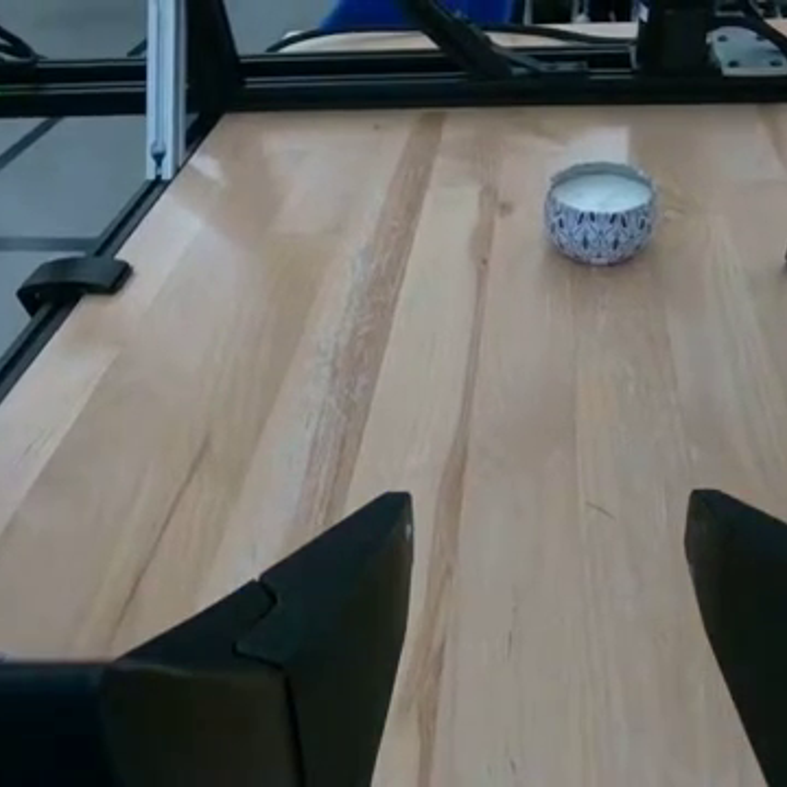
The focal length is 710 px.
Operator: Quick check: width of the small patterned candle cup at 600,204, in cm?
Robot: 5.9 cm
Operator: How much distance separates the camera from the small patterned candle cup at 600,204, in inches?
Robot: 14.9 in
